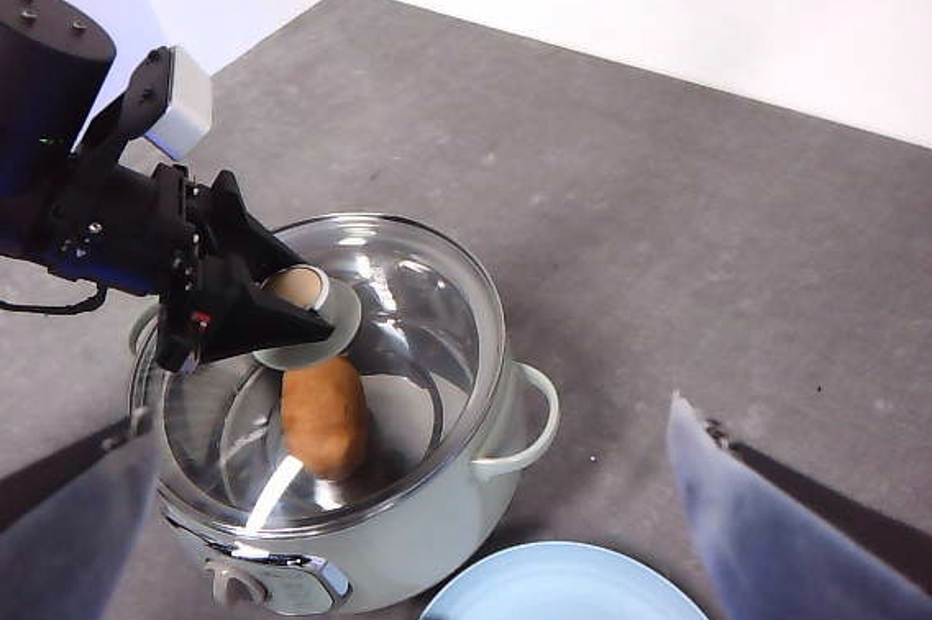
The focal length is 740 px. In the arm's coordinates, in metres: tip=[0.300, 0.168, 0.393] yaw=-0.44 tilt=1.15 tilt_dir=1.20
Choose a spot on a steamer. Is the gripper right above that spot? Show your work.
Steamer: at (424, 527)
Where the gripper would land: below the picture
Error right in the picture ~ -0.032 m
Error up in the picture ~ 0.122 m
Picture right, in the arm's axes = (cos(yaw), sin(yaw)) = (cos(-0.44), sin(-0.44)) = (0.905, -0.426)
Picture up, in the arm's axes = (-sin(yaw), cos(yaw)) = (0.426, 0.905)
Move = error right * picture right + error up * picture up = -0.032 * (0.905, -0.426) + 0.122 * (0.426, 0.905) = (0.023, 0.124) m
Goal = tip + move = (0.300, 0.168) + (0.023, 0.124) = (0.323, 0.292) m
Distance to move = sqrt(0.023**2 + 0.124**2) = 0.126 m
Lined up (within 0.02 m)? 0.126 >= 0.02, so no
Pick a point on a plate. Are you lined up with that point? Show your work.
Plate: at (580, 619)
Where the gripper would land: below the picture
Error right in the picture ~ 0.055 m
Error up in the picture ~ 0.100 m
Picture right, in the arm's axes = (cos(yaw), sin(yaw)) = (cos(-0.44), sin(-0.44)) = (0.905, -0.426)
Picture up, in the arm's axes = (-sin(yaw), cos(yaw)) = (0.426, 0.905)
Move = error right * picture right + error up * picture up = 0.055 * (0.905, -0.426) + 0.100 * (0.426, 0.905) = (0.092, 0.067) m
Goal = tip + move = (0.300, 0.168) + (0.092, 0.067) = (0.392, 0.235) m
Distance to move = sqrt(0.092**2 + 0.067**2) = 0.114 m
Lined up (within 0.02 m)? 0.114 >= 0.02, so no
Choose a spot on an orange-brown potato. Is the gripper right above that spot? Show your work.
Orange-brown potato: at (327, 414)
Where the gripper would land: below the picture
Error right in the picture ~ -0.092 m
Error up in the picture ~ 0.193 m
Picture right, in the arm's axes = (cos(yaw), sin(yaw)) = (cos(-0.44), sin(-0.44)) = (0.905, -0.426)
Picture up, in the arm's axes = (-sin(yaw), cos(yaw)) = (0.426, 0.905)
Move = error right * picture right + error up * picture up = -0.092 * (0.905, -0.426) + 0.193 * (0.426, 0.905) = (-0.001, 0.214) m
Goal = tip + move = (0.300, 0.168) + (-0.001, 0.214) = (0.299, 0.382) m
Distance to move = sqrt((-0.001)**2 + 0.214**2) = 0.214 m
Lined up (within 0.02 m)? 0.214 >= 0.02, so no
